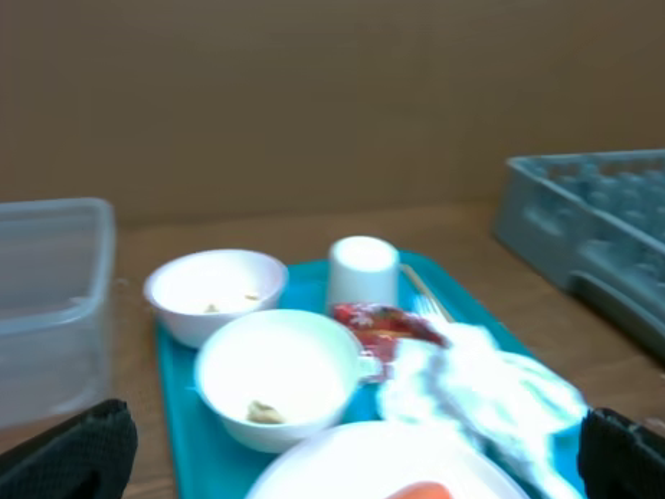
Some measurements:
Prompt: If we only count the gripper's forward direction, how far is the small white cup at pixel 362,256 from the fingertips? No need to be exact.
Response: 305 millimeters

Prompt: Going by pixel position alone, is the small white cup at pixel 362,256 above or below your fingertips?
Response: above

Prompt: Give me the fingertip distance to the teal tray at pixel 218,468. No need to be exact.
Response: 266 millimeters

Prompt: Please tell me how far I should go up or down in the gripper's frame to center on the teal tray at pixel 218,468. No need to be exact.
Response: down by 196 millimeters

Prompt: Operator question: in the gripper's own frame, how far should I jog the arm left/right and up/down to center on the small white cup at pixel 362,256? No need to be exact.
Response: right by 3 millimeters and down by 108 millimeters

